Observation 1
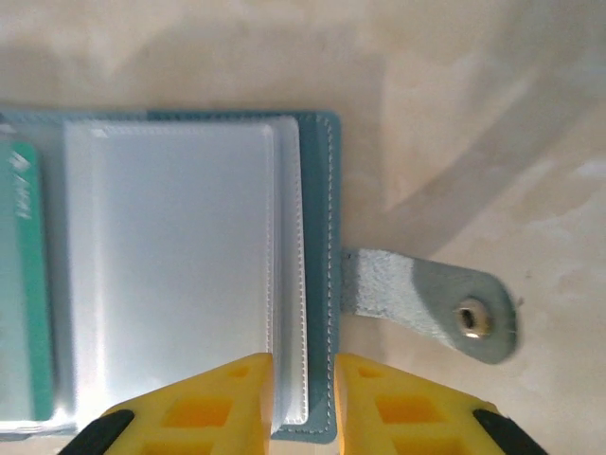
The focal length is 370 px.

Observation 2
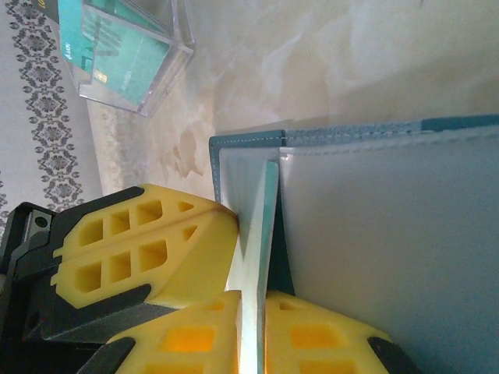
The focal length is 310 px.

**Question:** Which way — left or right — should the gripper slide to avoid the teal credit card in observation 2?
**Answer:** right

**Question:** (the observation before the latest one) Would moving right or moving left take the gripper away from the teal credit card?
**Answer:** right

